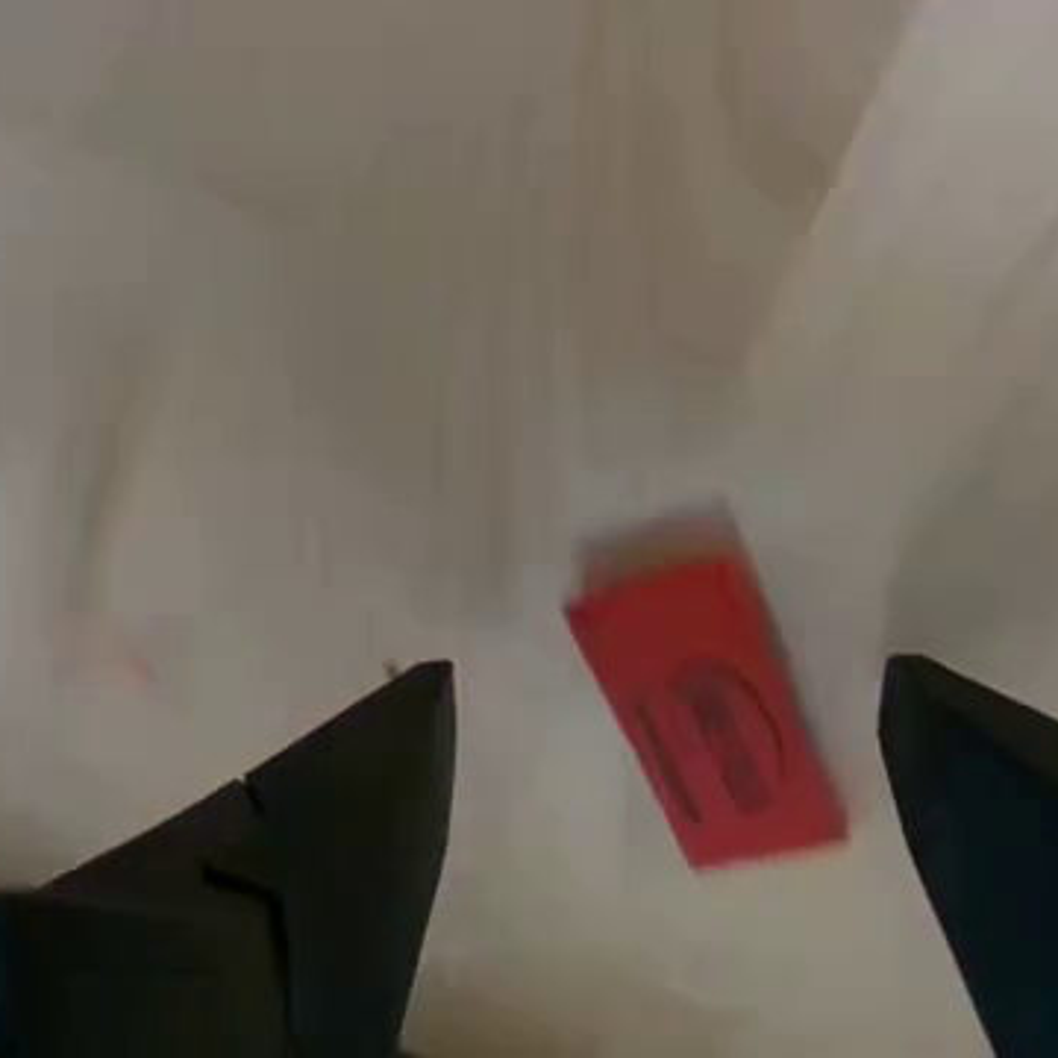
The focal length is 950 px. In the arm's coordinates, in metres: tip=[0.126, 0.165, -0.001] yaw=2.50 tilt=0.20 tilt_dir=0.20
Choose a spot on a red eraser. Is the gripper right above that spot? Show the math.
Red eraser: pixel (703, 721)
Going straight down, the gripper lands at: (670, 653)
Offset right in the image ≈ 0.005 m
Offset up in the image ≈ -0.010 m
Image right, in the arm's axes = (cos(yaw), sin(yaw)) = (cos(2.50), sin(2.50)) = (-0.801, 0.598)
Image up, in the arm's axes = (-sin(yaw), cos(yaw)) = (-0.598, -0.801)
Move = offset right * image right + offset up * image up = 0.005 * (-0.801, 0.598) + (-0.010) * (-0.598, -0.801) = (0.002, 0.011) m
Target = tip + move = (0.126, 0.165) + (0.002, 0.011) = (0.128, 0.176) m
Length of the move = sqrt(0.002^2 + 0.011^2) = 0.011 m
Lined up (within 0.02 m)? 0.011 < 0.02, so yes
